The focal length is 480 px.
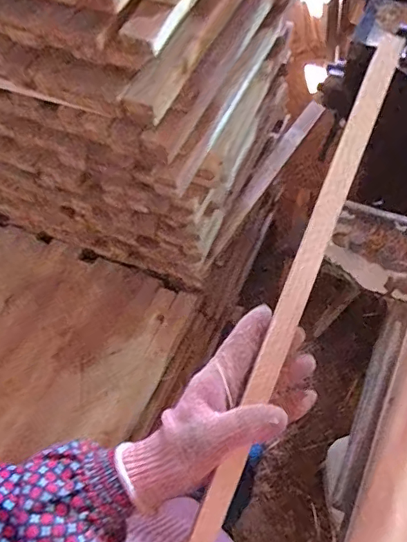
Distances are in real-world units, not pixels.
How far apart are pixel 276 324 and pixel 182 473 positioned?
0.13 m

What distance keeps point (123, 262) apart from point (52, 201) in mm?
186

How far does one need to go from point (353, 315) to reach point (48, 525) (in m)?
1.18

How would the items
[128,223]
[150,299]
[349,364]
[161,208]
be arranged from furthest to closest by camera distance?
1. [349,364]
2. [150,299]
3. [128,223]
4. [161,208]

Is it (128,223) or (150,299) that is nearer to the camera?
(128,223)

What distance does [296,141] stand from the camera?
1.14 m

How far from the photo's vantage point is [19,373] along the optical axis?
3.433ft

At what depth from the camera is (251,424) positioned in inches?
13.45

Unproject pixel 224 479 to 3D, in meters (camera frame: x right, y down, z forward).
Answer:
(0.016, 0.157, 0.356)

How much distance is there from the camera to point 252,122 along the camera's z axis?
947 millimetres

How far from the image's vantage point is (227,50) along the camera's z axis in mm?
750

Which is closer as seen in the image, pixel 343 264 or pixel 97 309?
pixel 343 264

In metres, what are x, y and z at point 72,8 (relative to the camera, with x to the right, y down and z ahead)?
(-0.129, -0.266, 0.528)

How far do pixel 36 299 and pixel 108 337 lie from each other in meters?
0.21

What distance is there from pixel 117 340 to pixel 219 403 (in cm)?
69.9

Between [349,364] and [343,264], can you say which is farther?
[349,364]

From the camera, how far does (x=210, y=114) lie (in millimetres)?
764

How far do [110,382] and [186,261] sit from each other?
0.29 meters

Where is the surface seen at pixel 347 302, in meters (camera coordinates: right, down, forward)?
(0.404, 0.091, 1.311)

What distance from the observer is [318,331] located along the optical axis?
141.3cm

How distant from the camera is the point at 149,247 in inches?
38.66

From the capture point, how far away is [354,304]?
1.37m

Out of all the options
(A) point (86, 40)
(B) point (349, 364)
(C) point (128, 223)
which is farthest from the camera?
(B) point (349, 364)
